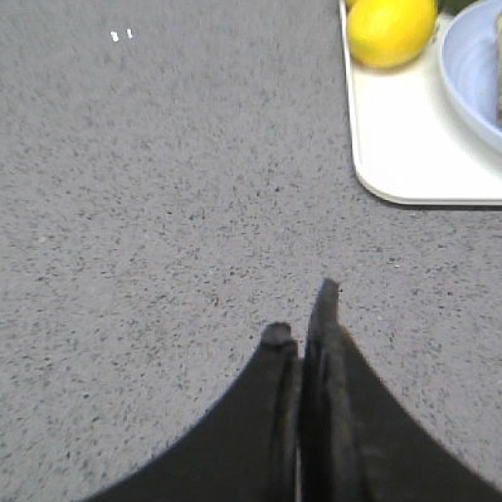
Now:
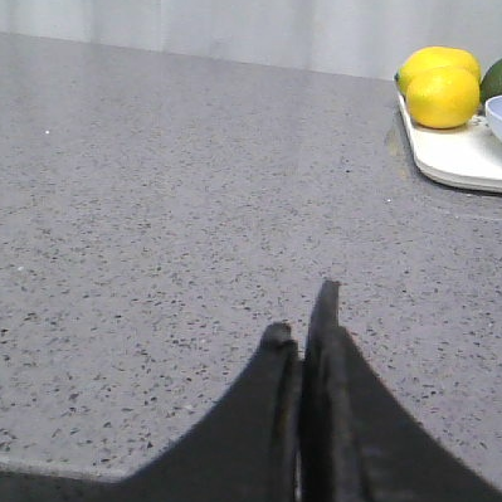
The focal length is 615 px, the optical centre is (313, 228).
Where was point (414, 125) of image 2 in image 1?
[356, 67]
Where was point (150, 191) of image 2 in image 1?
[47, 293]
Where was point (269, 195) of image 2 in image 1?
[185, 269]
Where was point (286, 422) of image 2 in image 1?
on the gripper
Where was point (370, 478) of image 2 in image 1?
on the gripper
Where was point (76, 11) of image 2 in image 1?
out of view
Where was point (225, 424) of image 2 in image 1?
on the gripper
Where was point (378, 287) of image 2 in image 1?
hidden
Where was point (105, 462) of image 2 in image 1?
out of view
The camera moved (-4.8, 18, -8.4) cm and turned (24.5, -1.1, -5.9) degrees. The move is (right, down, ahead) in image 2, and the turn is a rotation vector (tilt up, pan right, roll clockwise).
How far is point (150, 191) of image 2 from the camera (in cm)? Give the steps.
Match in image 1: (47, 293)
Lens distortion: small
With the camera's turn undone = (47, 293) rotated by (-24.5, 1.1, 5.9) degrees = (4, 555)
Parallax in y = 555 − 191 = 364 px
Pixels from centre = 555 − 228 = 327 px
Depth = (focal length × move down − pixels from centre × move ahead) ÷ parallax = (615 × 18 − 327 × (-8.4)) ÷ 364 = (11070 − (-2746.8)) ÷ 364 = 13816.8 ÷ 364 = 38.0 cm
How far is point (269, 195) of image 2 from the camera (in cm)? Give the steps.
Match in image 1: (185, 269)
Lens distortion: small
With the camera's turn undone = (185, 269) rotated by (-24.5, 1.1, 5.9) degrees = (163, 542)
Parallax in y = 542 − 195 = 347 px
Pixels from centre = 542 − 228 = 314 px
Depth = (focal length × move down − pixels from centre × move ahead) ÷ parallax = (615 × 18 − 314 × (-8.4)) ÷ 347 = (11070 − (-2637.6)) ÷ 347 = 13707.6 ÷ 347 = 39.5 cm
